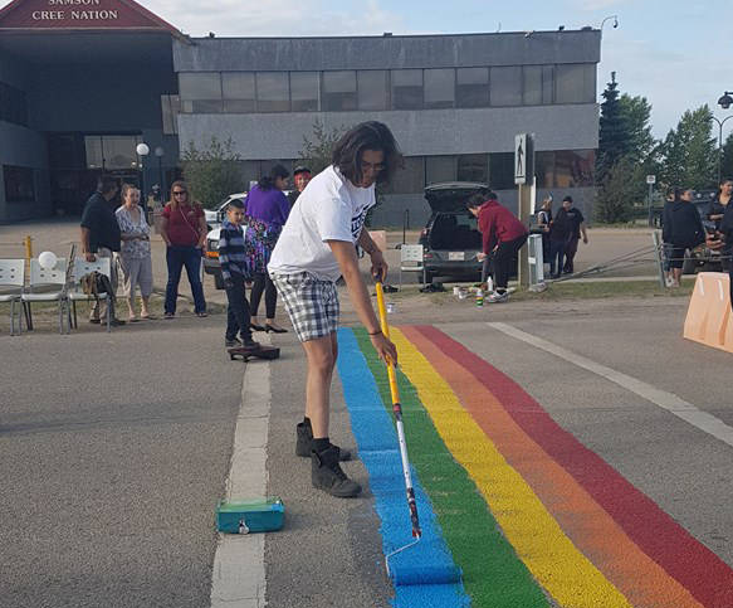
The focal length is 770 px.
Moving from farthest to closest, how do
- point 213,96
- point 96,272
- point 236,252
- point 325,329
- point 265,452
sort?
point 213,96 > point 96,272 > point 236,252 > point 265,452 > point 325,329

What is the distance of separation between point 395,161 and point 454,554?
79.4 inches

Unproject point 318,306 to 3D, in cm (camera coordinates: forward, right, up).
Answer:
(430, -27, -1)

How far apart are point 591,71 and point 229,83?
17.4m

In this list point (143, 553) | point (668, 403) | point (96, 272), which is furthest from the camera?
point (96, 272)

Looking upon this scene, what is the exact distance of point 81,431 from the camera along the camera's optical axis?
5643 mm

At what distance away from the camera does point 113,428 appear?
5697 millimetres

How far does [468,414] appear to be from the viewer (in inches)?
235

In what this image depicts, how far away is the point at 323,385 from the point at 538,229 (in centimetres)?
1323

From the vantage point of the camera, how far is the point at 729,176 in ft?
219

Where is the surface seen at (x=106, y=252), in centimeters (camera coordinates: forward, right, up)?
(1041, -356, 71)

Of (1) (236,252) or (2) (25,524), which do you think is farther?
(1) (236,252)

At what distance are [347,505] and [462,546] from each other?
762mm

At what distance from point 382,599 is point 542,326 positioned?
725 centimetres

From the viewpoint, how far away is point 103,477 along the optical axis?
468 cm

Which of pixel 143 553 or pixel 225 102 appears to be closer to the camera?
pixel 143 553

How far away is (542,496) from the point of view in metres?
4.34

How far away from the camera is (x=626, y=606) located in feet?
10.5

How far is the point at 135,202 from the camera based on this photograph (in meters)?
10.7

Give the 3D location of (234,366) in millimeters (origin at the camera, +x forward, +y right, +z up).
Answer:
(7756, -1332, -632)

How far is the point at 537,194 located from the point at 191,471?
3548cm

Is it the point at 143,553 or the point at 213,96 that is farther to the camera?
the point at 213,96

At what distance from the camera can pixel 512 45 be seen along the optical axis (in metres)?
36.4
